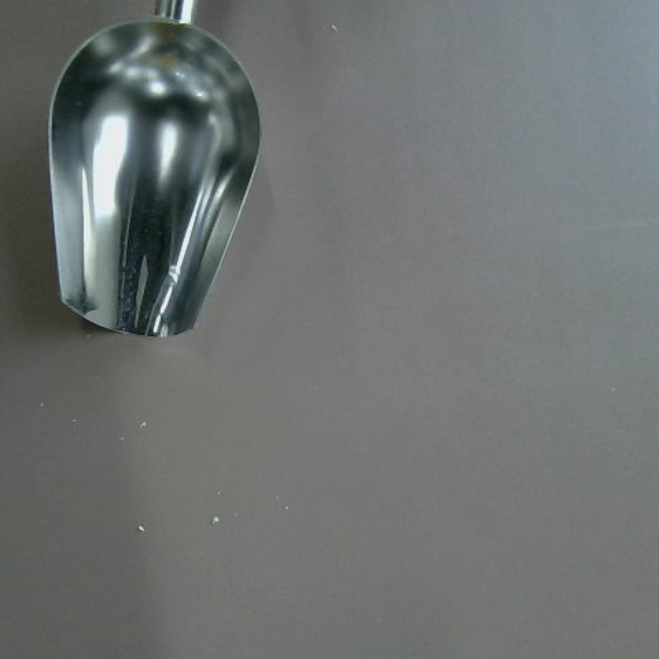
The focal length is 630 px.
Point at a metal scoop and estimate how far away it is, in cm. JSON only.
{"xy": [155, 126], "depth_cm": 30.0}
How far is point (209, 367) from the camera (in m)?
0.331
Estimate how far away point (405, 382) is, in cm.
33.3
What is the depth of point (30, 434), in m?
0.331
